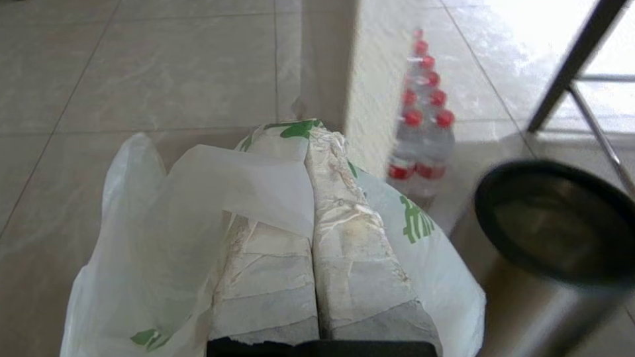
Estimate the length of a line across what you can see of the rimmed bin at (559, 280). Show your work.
Actual size ≈ 25.1 cm
Opposite edges: (546, 161), (568, 352)
Size in the image = √((568 − 546)² + (352 − 161)²) = 192 px
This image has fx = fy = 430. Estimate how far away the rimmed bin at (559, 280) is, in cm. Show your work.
Depth = focal length × actual size ÷ size in the image = 430 × 25.1 ÷ 192 = 56.2 cm
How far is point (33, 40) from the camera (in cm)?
150.2
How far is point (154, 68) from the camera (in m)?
1.34
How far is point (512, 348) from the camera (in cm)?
57.1
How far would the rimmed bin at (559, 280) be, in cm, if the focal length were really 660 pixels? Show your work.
Depth = focal length × actual size ÷ size in the image = 660 × 25.1 ÷ 192 = 86.3 cm
